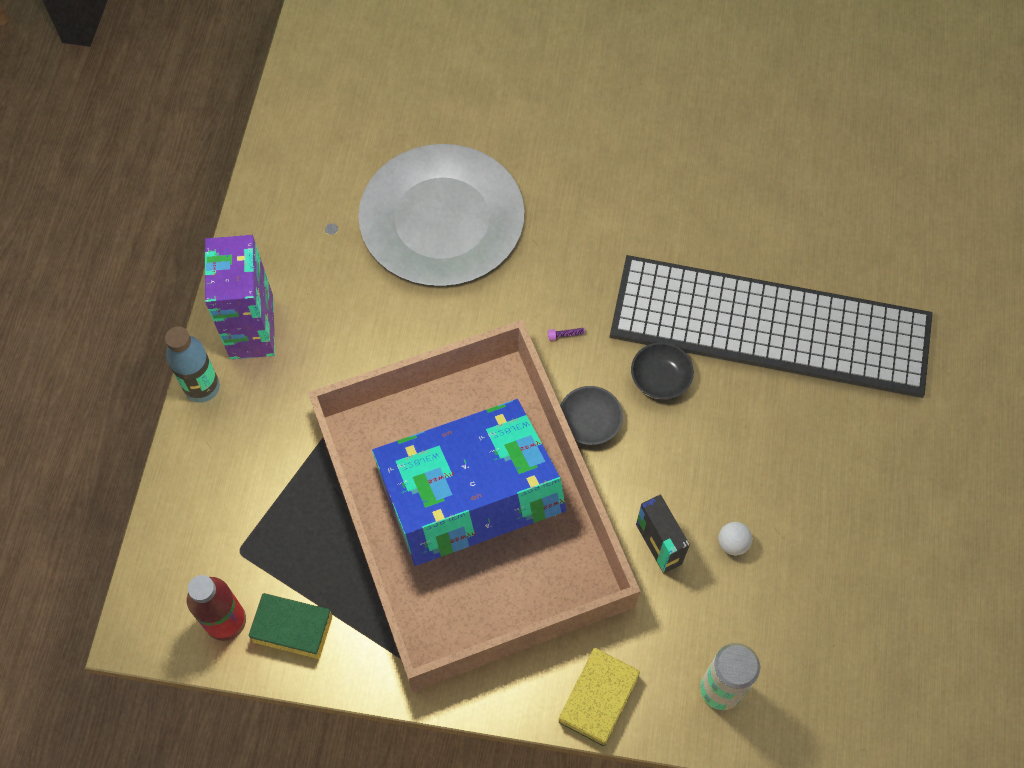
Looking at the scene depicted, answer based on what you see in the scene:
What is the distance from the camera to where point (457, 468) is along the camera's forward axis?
5.522 ft

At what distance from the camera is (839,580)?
5.640ft

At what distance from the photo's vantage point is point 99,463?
264.2 cm

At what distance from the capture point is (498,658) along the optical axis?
167.1 cm

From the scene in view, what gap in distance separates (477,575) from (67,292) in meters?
1.47

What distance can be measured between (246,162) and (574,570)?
2.578 ft

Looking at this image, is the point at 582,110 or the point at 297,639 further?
the point at 582,110

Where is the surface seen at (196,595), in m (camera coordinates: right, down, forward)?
(-0.367, 0.246, 1.558)

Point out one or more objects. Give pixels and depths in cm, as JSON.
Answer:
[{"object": "sponge", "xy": [599, 696], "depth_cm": 163.1}, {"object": "bolt", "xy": [564, 333], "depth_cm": 185.6}]

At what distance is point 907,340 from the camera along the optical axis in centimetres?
184.4

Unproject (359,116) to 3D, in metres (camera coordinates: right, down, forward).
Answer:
(-0.230, -0.404, 2.020)

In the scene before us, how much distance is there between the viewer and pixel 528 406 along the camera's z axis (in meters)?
1.82

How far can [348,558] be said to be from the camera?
1730mm

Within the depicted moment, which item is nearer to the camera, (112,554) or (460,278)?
(460,278)

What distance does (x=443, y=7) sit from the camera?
6.915 feet

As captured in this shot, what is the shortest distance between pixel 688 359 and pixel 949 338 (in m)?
0.37

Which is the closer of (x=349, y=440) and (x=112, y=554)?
(x=349, y=440)

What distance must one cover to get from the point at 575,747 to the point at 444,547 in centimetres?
29.0
